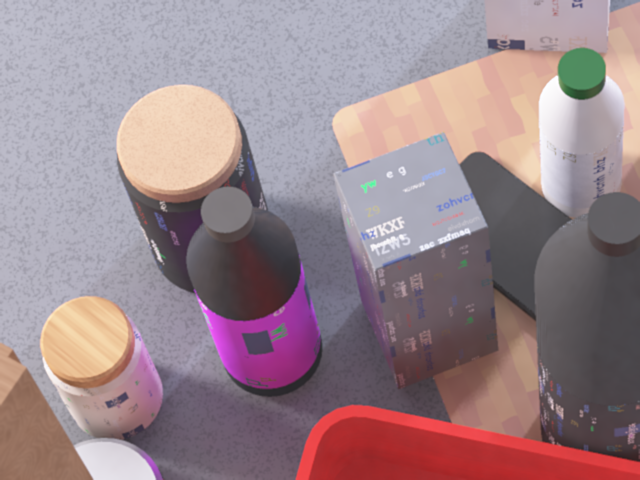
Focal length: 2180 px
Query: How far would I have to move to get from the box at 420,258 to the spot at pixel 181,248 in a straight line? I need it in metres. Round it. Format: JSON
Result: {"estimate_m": 0.2}
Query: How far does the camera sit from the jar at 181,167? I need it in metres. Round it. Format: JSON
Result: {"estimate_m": 1.4}
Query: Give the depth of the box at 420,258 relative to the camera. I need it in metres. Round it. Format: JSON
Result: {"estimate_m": 1.3}
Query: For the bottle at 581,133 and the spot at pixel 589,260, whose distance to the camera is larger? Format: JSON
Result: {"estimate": "bottle at 581,133"}
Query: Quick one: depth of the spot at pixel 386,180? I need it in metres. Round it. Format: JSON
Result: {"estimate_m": 1.3}
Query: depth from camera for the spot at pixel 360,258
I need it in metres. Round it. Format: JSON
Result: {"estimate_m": 1.3}
